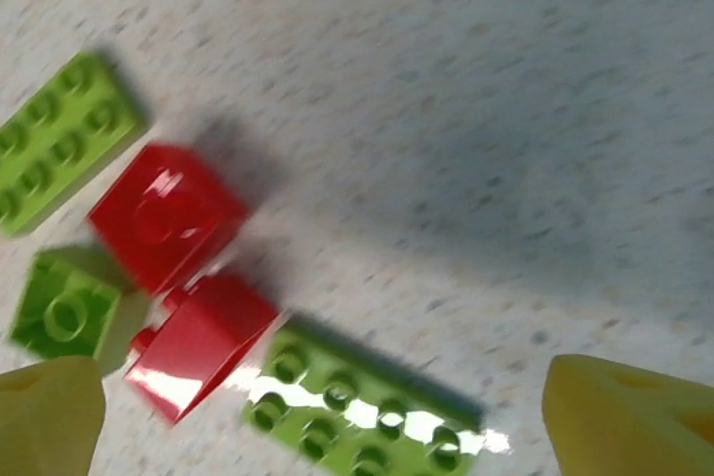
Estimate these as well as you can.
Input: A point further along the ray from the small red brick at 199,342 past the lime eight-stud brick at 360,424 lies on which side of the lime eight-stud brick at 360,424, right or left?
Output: right
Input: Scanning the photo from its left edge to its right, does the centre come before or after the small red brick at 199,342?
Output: after
